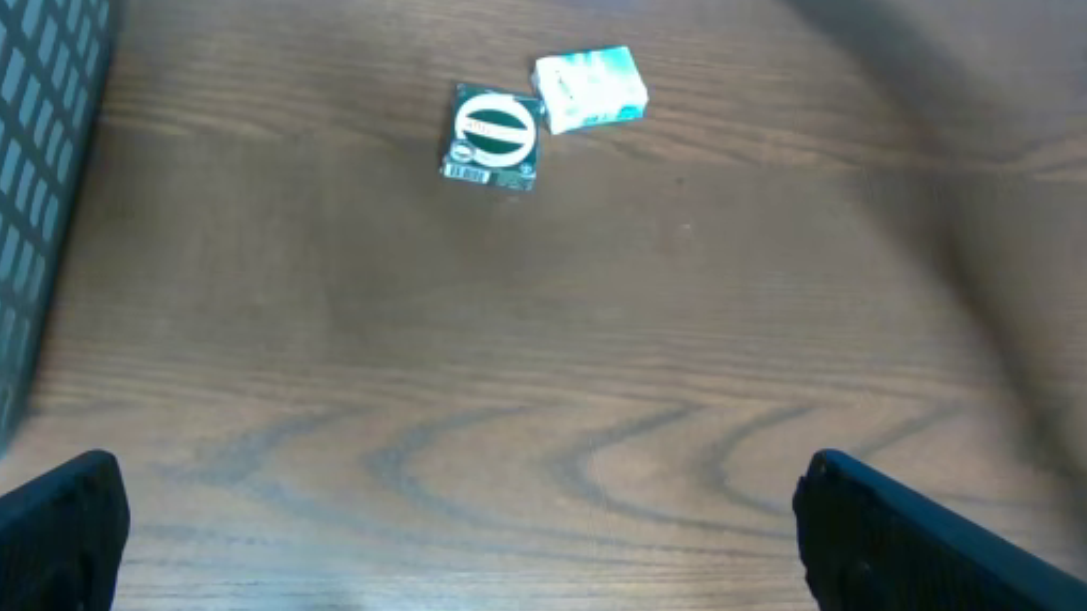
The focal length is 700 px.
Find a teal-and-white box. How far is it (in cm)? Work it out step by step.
Position in the image: (590, 86)
Endpoints: (540, 97), (641, 80)
Size in the image = sqrt((641 - 540)**2 + (97 - 80)**2) = 102 px
True size ~ 7.6 cm
Depth = focal length * true size / size in the image = 700 * 7.6 / 102 = 52.2 cm
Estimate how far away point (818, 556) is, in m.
0.090
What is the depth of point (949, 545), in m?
0.067
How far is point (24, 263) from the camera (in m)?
0.365
